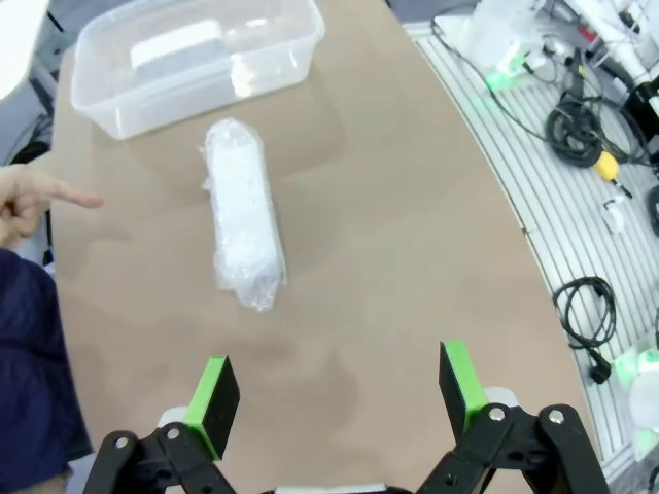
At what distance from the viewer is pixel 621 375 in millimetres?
523

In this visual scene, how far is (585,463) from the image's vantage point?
0.07 meters

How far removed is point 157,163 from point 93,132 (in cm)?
13.6

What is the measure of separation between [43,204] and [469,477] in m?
1.62

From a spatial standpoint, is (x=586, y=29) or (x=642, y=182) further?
(x=586, y=29)

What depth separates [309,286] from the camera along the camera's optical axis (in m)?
0.41

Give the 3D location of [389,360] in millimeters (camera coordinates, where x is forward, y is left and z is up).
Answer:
(392, -61, -117)

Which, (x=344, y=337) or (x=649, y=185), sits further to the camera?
(x=649, y=185)

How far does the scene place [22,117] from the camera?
1458mm

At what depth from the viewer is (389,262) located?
16.68 inches

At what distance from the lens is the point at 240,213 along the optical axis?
0.34 m

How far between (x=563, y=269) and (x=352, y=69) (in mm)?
492

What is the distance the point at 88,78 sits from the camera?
379 mm

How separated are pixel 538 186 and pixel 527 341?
0.35 m

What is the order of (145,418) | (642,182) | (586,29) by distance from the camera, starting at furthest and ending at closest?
(586,29) > (642,182) > (145,418)

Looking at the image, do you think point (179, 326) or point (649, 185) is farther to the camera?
point (649, 185)

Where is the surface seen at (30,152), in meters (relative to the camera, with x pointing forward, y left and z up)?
(1.368, 1.496, 0.493)

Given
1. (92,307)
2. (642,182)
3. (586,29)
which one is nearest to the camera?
(92,307)

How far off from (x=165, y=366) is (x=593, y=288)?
70.1 cm

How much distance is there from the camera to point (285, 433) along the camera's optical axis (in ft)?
1.19

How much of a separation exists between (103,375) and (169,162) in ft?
0.91

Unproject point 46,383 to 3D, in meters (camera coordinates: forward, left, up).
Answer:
(0.409, 0.418, -0.191)

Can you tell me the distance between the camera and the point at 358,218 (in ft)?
1.43
